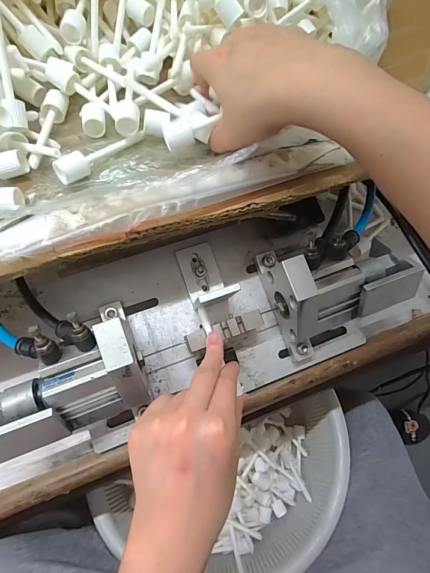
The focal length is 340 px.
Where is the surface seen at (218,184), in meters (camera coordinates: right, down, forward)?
(0.003, -0.075, 0.250)

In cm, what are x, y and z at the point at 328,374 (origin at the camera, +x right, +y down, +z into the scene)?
(11.5, 8.9, 34.1)

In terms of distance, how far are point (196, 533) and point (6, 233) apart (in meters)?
0.225

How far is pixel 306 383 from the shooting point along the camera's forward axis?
0.337 meters

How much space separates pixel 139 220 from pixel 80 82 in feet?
0.500

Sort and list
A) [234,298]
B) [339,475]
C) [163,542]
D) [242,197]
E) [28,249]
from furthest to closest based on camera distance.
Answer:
[339,475]
[234,298]
[242,197]
[28,249]
[163,542]

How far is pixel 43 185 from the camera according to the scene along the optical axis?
0.261 meters

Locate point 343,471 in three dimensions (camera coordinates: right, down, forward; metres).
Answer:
(0.175, 0.252, 0.460)

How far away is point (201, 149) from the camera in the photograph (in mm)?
281

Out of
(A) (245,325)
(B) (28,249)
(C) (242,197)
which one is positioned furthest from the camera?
(A) (245,325)

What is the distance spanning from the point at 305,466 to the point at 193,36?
586 millimetres

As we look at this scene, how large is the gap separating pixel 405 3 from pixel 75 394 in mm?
554

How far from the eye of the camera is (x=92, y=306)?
1.025ft

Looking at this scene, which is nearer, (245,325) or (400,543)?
(245,325)

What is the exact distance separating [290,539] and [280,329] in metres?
0.313

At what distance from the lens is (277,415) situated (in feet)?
1.905

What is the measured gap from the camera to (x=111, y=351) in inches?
9.70

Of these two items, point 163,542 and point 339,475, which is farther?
point 339,475

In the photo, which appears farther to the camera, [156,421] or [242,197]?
[242,197]

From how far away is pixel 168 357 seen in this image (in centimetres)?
31.7

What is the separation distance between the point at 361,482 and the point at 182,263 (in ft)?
1.257

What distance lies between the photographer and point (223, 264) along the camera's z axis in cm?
34.0

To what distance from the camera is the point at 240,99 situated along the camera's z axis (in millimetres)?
216
